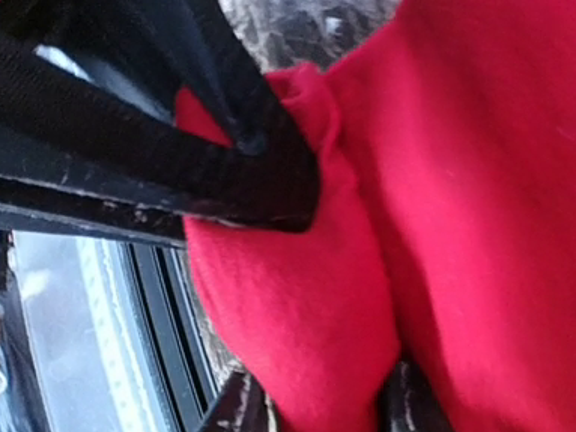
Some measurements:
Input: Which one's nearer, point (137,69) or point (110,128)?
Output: point (110,128)
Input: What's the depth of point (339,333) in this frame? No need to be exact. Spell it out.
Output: seventy-seven millimetres
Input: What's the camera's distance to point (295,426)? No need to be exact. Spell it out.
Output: seventy-four millimetres
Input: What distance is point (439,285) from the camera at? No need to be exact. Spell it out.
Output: seventy-six millimetres
